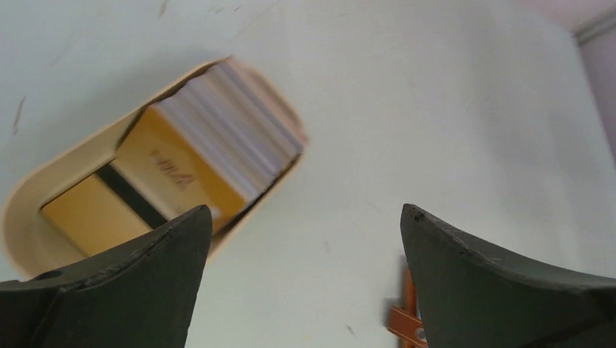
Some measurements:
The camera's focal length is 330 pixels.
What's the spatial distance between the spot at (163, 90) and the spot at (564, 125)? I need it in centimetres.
Around 64.4 centimetres.
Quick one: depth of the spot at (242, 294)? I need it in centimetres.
Around 24.1 centimetres.
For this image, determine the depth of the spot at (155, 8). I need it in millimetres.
Around 276 millimetres.
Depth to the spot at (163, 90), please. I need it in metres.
Around 0.213 metres.
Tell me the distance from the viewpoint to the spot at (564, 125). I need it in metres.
Around 0.559 metres.
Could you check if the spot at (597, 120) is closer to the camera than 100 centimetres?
Yes.
